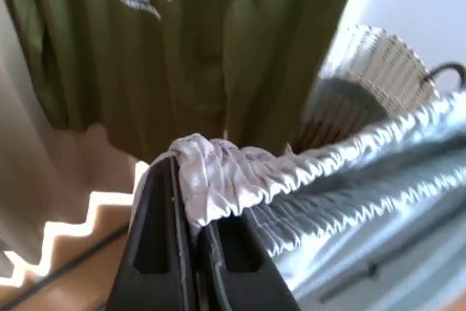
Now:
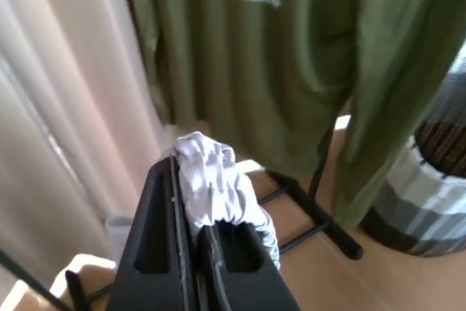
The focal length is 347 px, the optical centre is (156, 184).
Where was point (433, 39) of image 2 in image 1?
[298, 61]
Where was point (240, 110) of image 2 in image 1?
[132, 119]
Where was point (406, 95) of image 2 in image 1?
[280, 109]
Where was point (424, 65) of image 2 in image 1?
[292, 84]
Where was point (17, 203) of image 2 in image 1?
out of view
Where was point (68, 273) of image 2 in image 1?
out of view
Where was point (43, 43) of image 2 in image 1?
out of view
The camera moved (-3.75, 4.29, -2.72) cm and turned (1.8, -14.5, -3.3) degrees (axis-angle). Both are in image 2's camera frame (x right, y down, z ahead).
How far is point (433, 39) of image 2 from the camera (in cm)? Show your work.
In image 1: (298, 61)
Lens distortion: small
With the camera's turn undone = (298, 61) rotated by (-1.8, 14.5, 3.3) degrees = (421, 67)
Disparity in y = 67 − 39 = 28 px
Pixels from centre = 67 − 184 = -117 px
Depth = (focal length × move down − pixels from centre × move ahead) ÷ disparity = (347 × 4.29 − (-117) × (-2.72)) ÷ 28 = (1488.63 − 318.24) ÷ 28 = 1170.39 ÷ 28 = 41.8 cm
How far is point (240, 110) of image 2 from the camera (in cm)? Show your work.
In image 1: (132, 119)
Lens distortion: small
With the camera's turn undone = (132, 119) rotated by (-1.8, 14.5, 3.3) degrees = (224, 131)
Disparity in y = 131 − 110 = 21 px
Pixels from centre = 131 − 184 = -53 px
Depth = (focal length × move down − pixels from centre × move ahead) ÷ disparity = (347 × 4.29 − (-53) × (-2.72)) ÷ 21 = (1488.63 − 144.16) ÷ 21 = 1344.47 ÷ 21 = 64.0 cm
